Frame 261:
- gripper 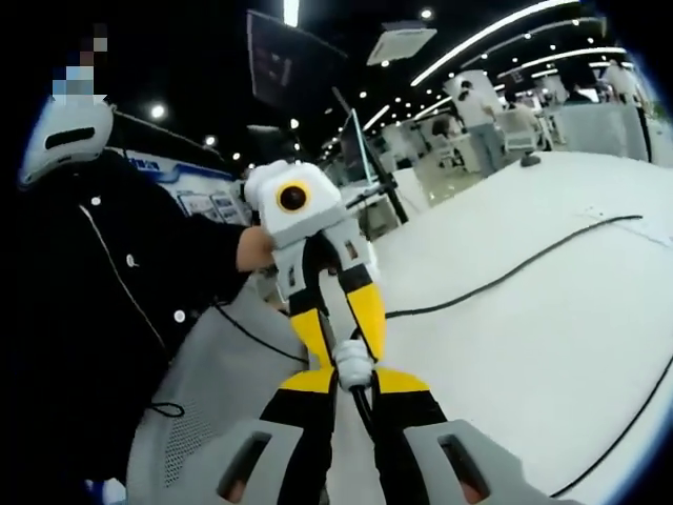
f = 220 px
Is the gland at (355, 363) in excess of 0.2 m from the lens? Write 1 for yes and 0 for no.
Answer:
0
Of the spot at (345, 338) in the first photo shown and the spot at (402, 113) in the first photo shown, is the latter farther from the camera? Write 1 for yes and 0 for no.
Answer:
1
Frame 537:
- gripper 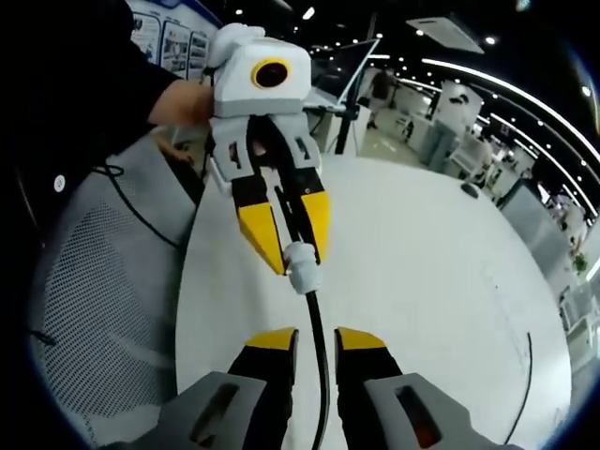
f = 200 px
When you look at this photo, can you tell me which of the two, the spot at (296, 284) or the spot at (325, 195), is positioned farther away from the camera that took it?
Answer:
the spot at (325, 195)
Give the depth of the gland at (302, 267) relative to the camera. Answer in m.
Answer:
approximately 0.12 m
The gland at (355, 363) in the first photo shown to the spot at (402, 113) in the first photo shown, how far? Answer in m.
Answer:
approximately 6.36 m
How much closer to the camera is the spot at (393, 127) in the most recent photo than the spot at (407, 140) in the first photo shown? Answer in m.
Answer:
0.87 m
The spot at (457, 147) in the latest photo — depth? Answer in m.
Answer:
approximately 2.23 m
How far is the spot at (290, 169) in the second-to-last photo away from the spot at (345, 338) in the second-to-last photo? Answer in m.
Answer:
approximately 0.27 m
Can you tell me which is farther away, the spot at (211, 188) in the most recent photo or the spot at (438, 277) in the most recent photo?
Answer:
the spot at (211, 188) in the most recent photo
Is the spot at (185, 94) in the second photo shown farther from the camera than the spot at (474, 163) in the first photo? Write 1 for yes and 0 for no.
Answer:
0
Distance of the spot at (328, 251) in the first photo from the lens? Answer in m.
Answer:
approximately 0.21 m
